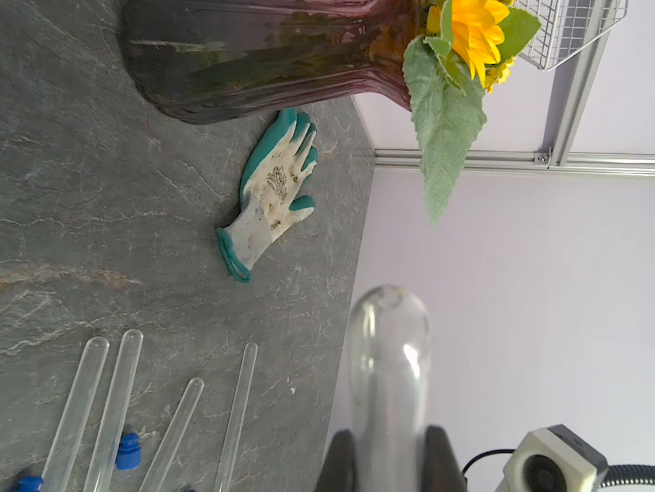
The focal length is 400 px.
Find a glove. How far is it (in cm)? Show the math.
Pixel: (284, 158)
Opposite edges: (237, 280), (310, 120)
Apparent span = √((310 − 237)² + (280 − 120)²) = 176 px
Physical span ≈ 20.4 cm
Depth = focal length × physical span / apparent span = 400 × 20.4 / 176 = 46.4 cm
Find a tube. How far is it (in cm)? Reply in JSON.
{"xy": [252, 346], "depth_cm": 45.1}
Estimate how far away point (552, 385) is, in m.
0.709
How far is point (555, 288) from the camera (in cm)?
76.2
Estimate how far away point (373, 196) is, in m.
0.890
